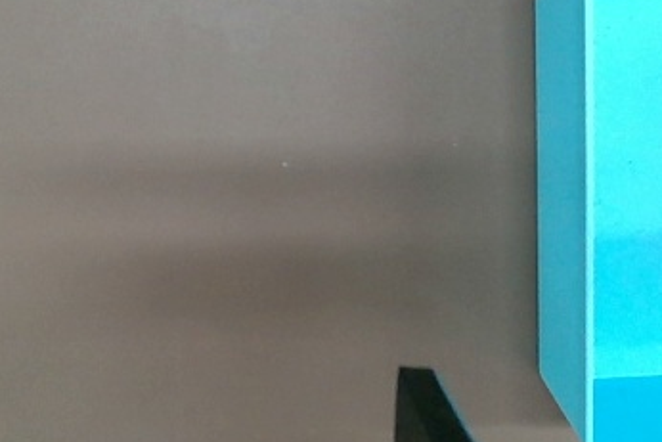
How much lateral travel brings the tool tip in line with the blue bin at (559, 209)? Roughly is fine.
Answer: Right 24 centimeters.
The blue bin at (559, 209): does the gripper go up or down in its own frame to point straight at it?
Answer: Down.
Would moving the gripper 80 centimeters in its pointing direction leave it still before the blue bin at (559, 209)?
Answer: No.
